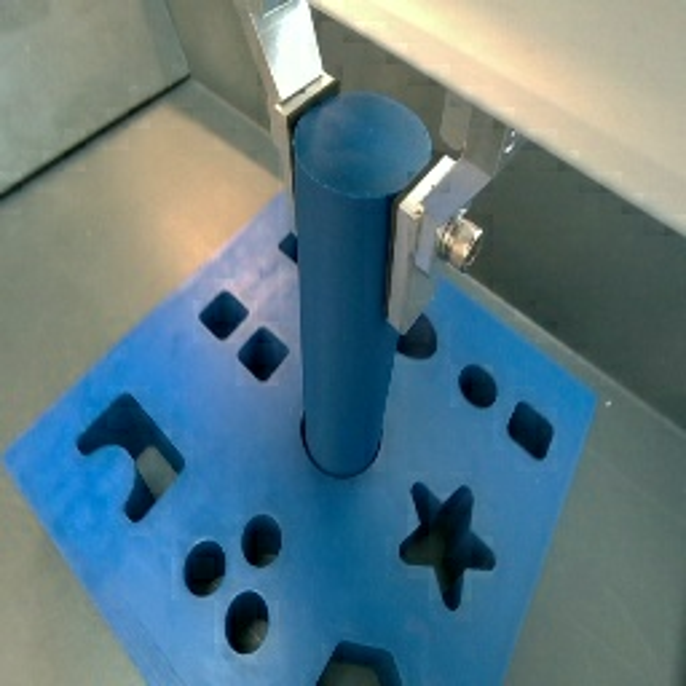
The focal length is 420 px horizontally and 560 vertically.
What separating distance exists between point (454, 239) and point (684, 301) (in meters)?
0.25

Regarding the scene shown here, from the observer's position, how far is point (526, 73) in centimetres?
7.3

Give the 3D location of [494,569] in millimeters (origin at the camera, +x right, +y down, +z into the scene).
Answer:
(75, 81, 197)

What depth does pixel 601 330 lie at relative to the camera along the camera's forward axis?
0.30m

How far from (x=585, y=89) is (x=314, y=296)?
0.282 ft

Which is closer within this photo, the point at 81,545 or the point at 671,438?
the point at 81,545

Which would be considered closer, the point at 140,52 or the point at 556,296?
the point at 556,296

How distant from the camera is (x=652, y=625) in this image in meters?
0.24

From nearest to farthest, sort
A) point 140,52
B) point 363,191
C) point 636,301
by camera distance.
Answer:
1. point 363,191
2. point 636,301
3. point 140,52

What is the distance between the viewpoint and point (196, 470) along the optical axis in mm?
208

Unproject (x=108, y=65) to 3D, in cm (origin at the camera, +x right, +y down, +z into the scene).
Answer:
(-22.2, -20.4, 40.5)

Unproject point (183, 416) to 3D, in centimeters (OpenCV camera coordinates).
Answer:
(-8.0, 2.9, 22.0)

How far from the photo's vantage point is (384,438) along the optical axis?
0.22m

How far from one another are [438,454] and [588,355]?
173 mm

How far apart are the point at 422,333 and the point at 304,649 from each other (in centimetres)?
15.8

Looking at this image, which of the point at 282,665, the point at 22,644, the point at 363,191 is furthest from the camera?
the point at 22,644

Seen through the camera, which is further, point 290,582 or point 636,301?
point 636,301

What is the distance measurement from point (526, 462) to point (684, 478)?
14.8 centimetres

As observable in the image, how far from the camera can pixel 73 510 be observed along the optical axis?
19.4 cm

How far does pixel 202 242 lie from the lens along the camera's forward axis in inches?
13.69

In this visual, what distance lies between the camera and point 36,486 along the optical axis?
0.20 m

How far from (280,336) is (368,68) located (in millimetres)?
186

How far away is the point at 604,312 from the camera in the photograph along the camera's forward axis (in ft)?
0.98
